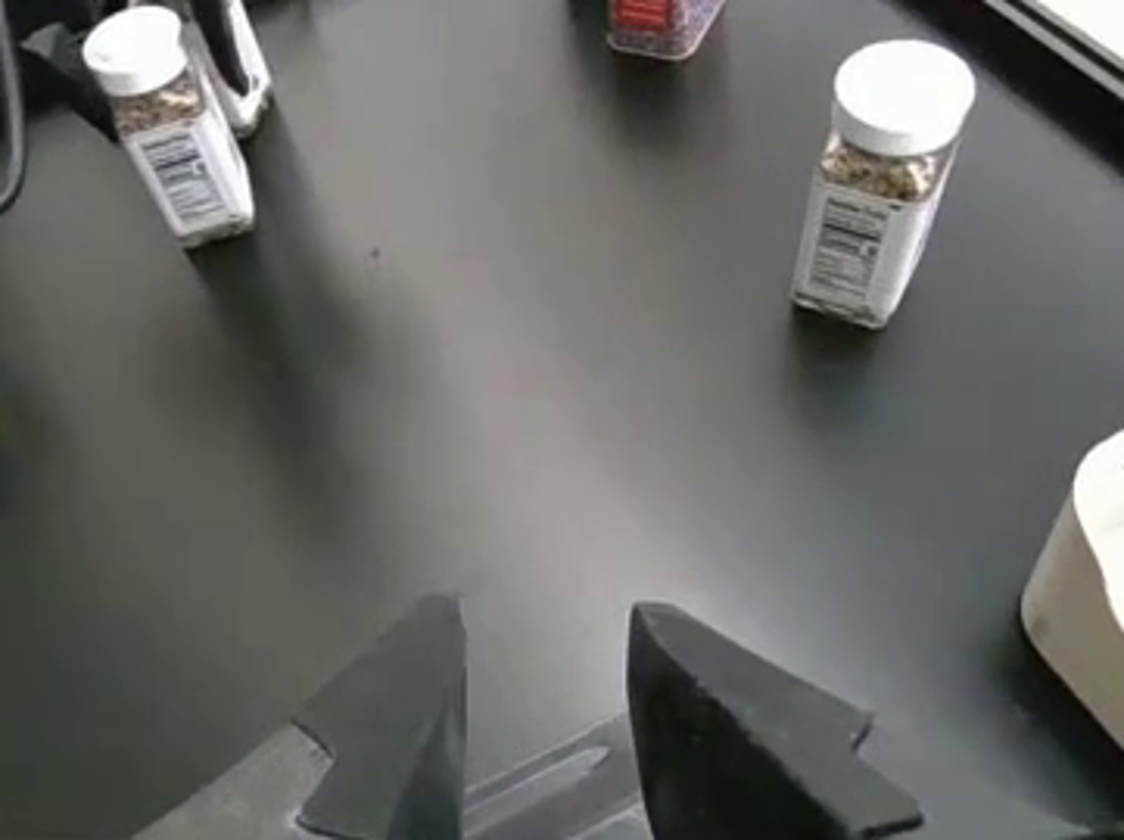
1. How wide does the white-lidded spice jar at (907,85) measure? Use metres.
0.043 metres
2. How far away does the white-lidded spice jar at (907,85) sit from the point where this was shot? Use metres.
0.346 metres
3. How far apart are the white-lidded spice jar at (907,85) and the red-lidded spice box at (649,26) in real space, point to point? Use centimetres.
21.3 centimetres
